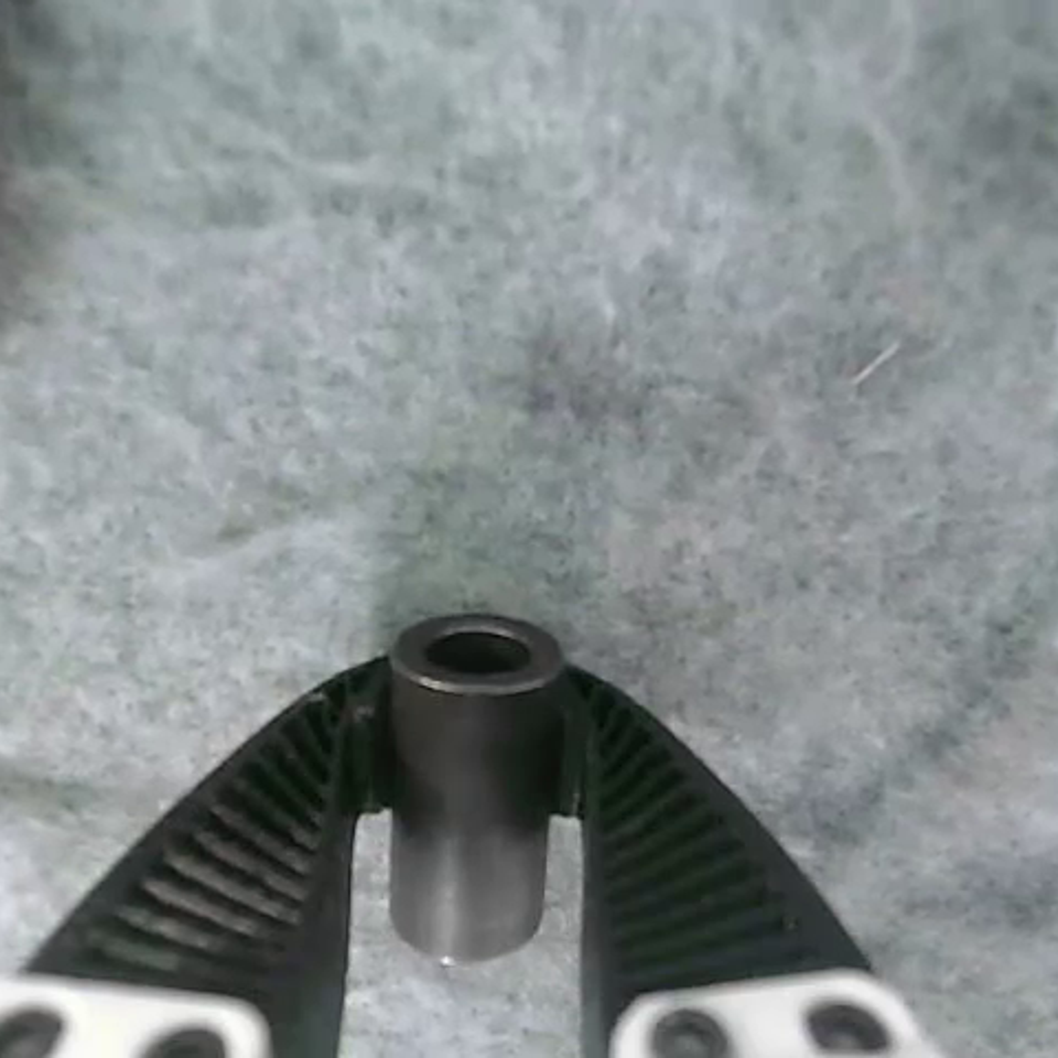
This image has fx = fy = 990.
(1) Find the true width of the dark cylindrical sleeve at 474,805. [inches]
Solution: Close to 0.7 inches.
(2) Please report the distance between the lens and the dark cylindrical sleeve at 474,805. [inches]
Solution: The depth is 4.2 inches.
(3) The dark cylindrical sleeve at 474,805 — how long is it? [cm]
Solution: Roughly 3.9 centimeters at its longest.
